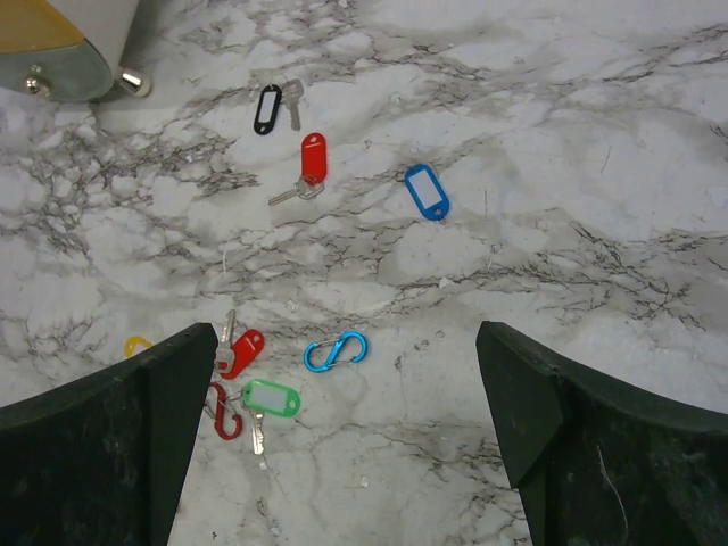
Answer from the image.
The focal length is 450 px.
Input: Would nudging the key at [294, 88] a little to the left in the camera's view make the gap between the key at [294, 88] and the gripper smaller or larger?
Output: larger
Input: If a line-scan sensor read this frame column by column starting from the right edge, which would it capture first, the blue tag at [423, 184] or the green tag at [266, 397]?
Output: the blue tag
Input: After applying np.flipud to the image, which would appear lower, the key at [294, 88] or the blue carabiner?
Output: the key
